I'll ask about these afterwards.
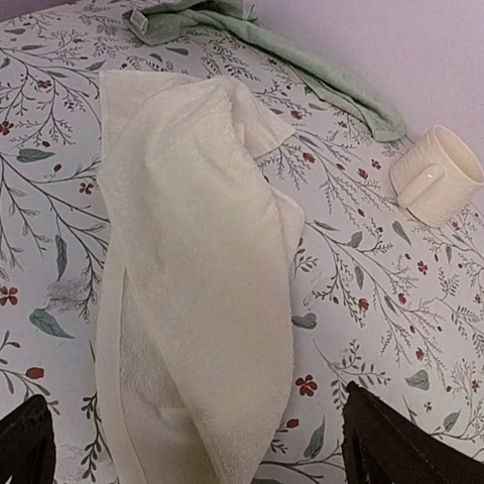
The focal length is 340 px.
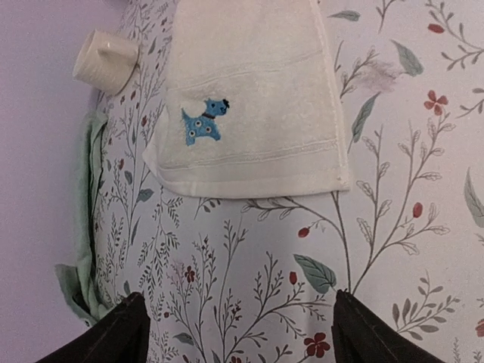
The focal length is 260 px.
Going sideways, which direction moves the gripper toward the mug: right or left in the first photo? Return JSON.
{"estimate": "right"}
